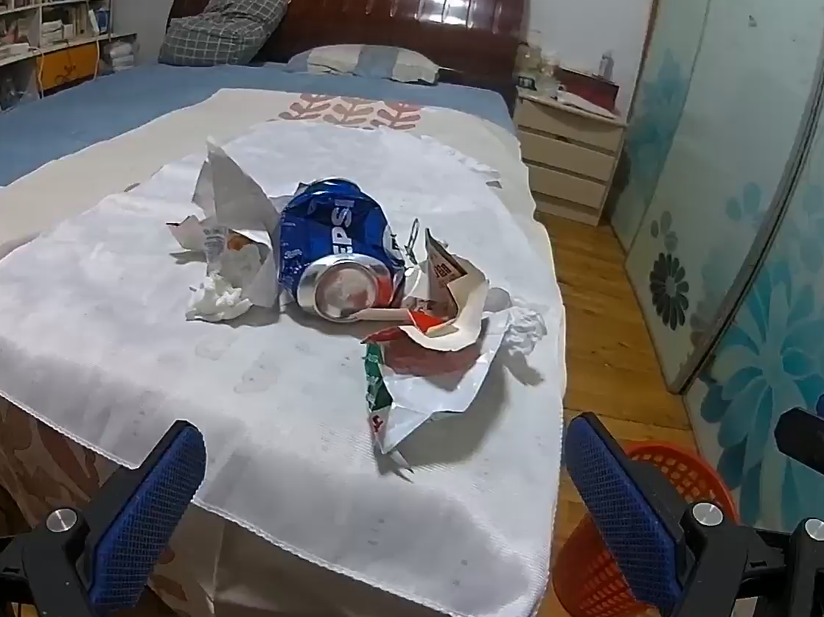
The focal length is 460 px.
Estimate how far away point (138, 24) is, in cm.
201.4
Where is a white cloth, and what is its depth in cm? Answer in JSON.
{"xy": [77, 326], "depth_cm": 26.6}
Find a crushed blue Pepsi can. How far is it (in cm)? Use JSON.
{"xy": [339, 250], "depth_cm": 32.7}
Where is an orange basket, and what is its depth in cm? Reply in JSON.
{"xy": [593, 592], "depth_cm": 50.8}
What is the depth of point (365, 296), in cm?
30.6
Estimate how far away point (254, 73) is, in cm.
148.8
